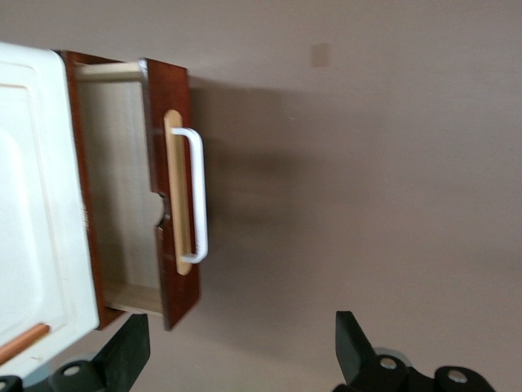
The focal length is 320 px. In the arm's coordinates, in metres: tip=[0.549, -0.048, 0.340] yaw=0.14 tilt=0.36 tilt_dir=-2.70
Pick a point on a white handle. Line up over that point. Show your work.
White handle: pixel (194, 139)
Where the gripper would land: (331, 177)
Offset right in the picture ≈ -0.142 m
Offset up in the picture ≈ 0.065 m
Picture right, in the arm's axes = (cos(yaw), sin(yaw)) = (cos(0.14), sin(0.14)) = (0.990, 0.140)
Picture up, in the arm's axes = (-sin(yaw), cos(yaw)) = (-0.140, 0.990)
Move = offset right × picture right + offset up × picture up = -0.142 × (0.990, 0.140) + 0.065 × (-0.140, 0.990) = (-0.150, 0.044) m
Goal = tip + move = (0.549, -0.048) + (-0.150, 0.044) = (0.399, -0.004) m
Length of the move = √((-0.150)² + 0.044²) = 0.156 m
Lined up before the move (within 0.02 m)? 0.156 ≥ 0.02, so no
